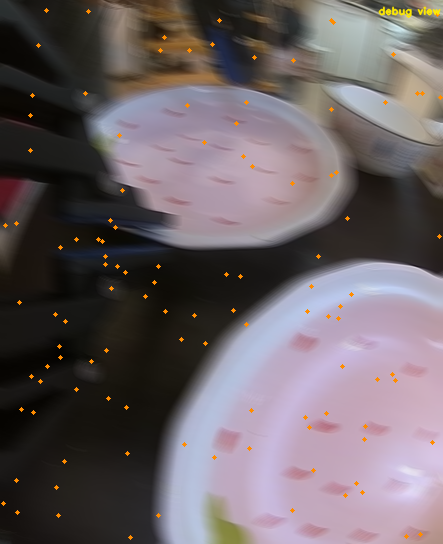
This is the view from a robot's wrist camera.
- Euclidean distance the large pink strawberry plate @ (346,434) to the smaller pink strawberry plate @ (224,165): 19.3 cm
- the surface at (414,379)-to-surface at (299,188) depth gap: 6.2 cm
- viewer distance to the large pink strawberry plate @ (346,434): 10.0 cm
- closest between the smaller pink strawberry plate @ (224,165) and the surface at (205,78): the smaller pink strawberry plate @ (224,165)
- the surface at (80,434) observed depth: 9.8 cm
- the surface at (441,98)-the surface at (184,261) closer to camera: the surface at (184,261)
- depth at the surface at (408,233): 17.9 cm
